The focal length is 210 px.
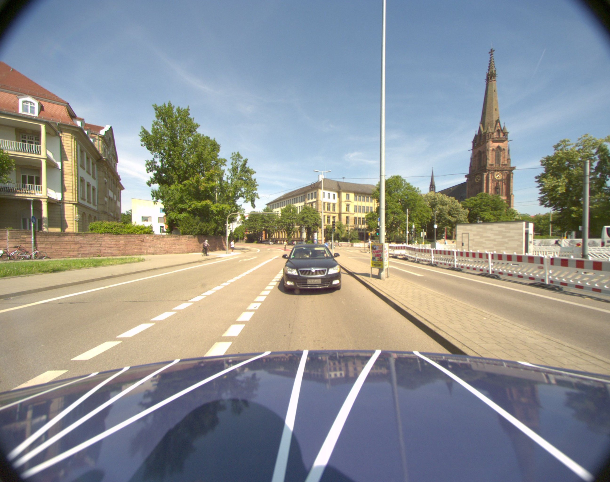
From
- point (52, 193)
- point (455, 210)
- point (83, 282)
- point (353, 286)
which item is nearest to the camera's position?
point (353, 286)

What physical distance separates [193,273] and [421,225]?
63.6 meters

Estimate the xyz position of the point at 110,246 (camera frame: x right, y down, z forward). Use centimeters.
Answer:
(-1837, 33, 2017)

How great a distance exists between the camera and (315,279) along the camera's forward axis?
585 cm

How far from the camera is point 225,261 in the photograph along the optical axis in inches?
718

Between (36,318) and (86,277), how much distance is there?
6.20 metres

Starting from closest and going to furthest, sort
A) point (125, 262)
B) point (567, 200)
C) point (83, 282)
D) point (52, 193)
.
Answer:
point (83, 282) < point (125, 262) < point (52, 193) < point (567, 200)

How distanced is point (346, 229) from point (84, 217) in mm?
58594

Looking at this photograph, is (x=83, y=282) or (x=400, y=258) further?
(x=400, y=258)

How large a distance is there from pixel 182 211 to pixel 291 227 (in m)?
44.8

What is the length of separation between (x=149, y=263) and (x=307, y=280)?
1527 cm

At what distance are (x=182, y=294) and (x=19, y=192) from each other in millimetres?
33546

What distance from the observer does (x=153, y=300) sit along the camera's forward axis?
21.1 feet

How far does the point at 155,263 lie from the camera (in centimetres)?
1566

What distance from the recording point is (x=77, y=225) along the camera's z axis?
2696 centimetres

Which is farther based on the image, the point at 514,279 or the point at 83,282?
the point at 83,282

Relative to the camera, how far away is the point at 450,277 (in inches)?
382

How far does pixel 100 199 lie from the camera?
119ft

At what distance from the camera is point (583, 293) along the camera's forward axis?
247 inches

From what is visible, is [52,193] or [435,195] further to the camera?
[435,195]

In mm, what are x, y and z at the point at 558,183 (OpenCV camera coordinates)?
(43862, -10435, 37195)

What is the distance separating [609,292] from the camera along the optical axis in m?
7.05

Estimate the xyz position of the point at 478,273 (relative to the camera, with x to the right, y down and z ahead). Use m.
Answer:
(8.22, 1.43, 10.25)
